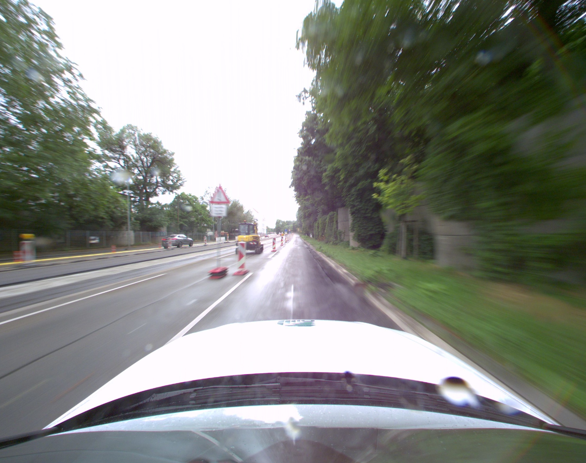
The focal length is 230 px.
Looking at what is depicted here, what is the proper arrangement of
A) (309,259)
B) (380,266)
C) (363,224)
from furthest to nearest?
(363,224) → (309,259) → (380,266)

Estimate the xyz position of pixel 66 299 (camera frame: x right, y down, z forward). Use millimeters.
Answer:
(-5533, 1632, 5576)

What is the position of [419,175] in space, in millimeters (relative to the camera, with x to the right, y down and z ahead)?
(3022, -1317, 5461)

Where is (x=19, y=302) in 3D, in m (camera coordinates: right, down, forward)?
(-6.50, 1.67, 5.42)

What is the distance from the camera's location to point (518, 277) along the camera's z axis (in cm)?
439

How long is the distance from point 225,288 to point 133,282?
3.40 meters

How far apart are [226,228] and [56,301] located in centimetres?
7309

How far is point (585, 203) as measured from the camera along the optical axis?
436 cm

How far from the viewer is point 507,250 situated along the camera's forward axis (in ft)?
15.0

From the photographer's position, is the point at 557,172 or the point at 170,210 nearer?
the point at 557,172

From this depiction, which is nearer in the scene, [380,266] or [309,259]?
[380,266]

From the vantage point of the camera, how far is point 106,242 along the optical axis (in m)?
35.8

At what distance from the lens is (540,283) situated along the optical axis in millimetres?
4239

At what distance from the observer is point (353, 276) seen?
729 centimetres

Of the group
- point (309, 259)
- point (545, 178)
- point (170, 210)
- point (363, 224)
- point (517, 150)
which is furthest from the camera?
point (170, 210)

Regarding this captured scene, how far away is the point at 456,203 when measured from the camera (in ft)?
19.9

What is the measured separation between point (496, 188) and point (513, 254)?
161 cm

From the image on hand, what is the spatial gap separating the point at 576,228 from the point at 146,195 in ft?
172

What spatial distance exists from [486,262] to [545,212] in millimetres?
1448

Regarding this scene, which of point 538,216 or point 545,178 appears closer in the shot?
point 545,178

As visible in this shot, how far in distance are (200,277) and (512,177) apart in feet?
30.0

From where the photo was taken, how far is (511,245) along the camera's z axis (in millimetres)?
4631

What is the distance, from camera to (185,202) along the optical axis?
60169mm
